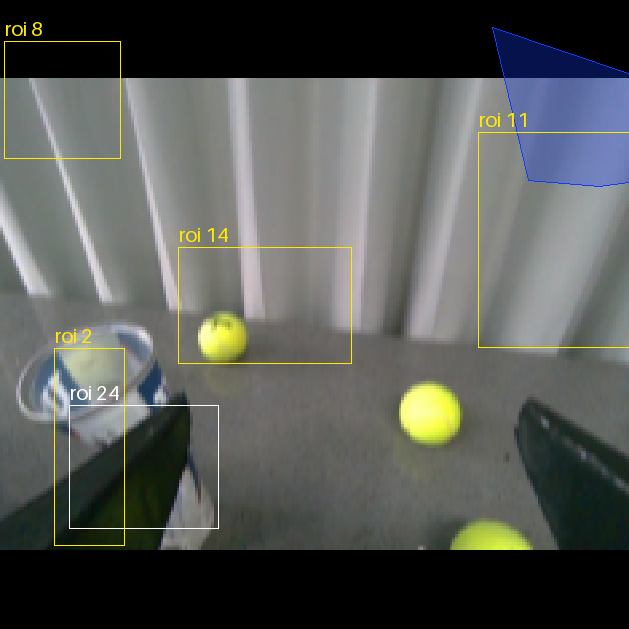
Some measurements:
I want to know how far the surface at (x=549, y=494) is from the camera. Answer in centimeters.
~8.7 cm

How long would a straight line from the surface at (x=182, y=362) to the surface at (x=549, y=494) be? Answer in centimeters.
~55.1 cm

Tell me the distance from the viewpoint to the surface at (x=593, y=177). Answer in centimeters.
~48.6 cm

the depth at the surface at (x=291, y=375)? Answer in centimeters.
~55.6 cm

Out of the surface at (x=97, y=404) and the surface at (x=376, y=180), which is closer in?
The surface at (x=97, y=404)

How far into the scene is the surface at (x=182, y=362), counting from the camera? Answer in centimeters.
~57.7 cm

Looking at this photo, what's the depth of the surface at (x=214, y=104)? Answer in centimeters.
~51.8 cm

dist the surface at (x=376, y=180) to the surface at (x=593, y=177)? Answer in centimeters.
~26.9 cm

